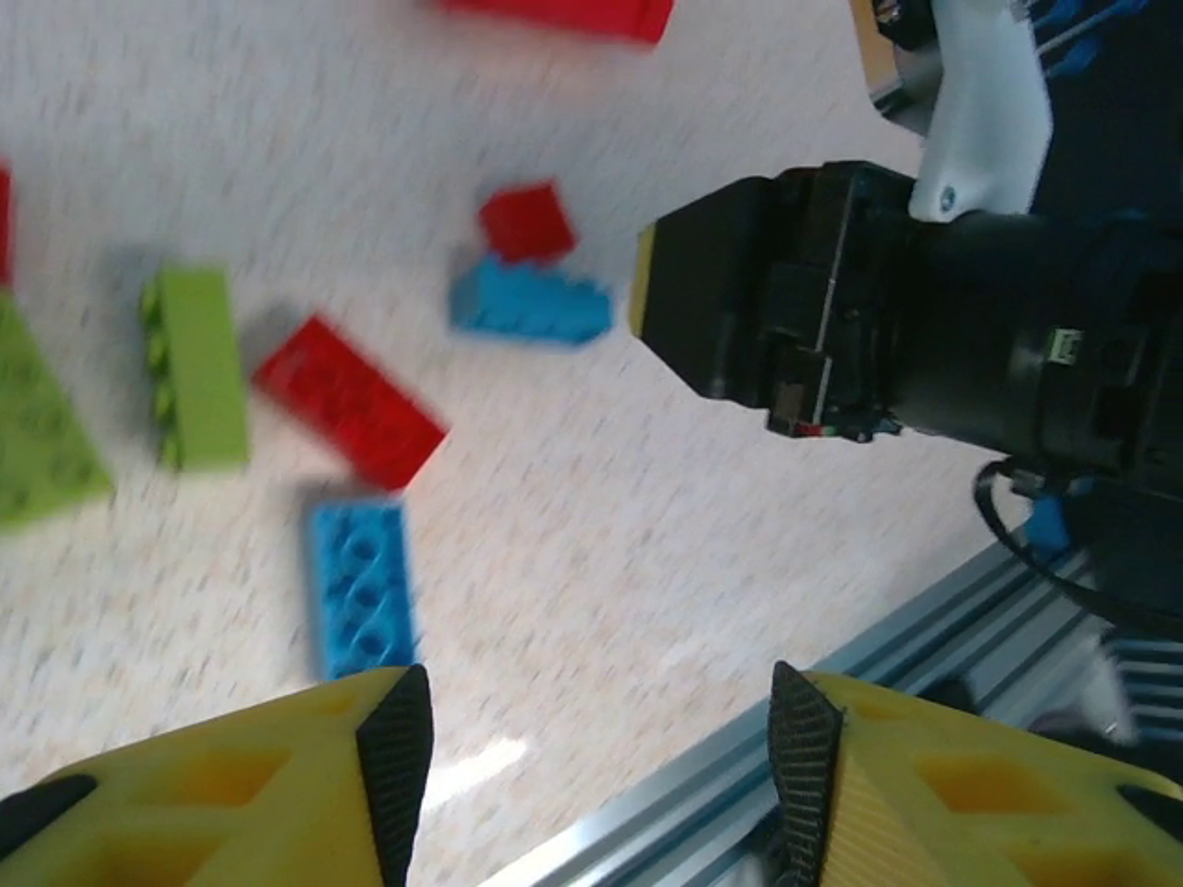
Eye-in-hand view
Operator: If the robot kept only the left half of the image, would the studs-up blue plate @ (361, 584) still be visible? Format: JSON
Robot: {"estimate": "yes"}
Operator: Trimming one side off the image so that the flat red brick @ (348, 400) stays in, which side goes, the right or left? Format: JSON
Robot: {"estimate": "right"}
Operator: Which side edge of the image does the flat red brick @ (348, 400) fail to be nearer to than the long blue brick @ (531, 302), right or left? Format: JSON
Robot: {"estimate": "right"}
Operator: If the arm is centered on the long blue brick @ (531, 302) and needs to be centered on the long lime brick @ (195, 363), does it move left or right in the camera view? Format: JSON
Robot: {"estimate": "left"}
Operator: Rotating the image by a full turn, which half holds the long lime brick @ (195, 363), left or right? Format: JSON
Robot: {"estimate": "left"}
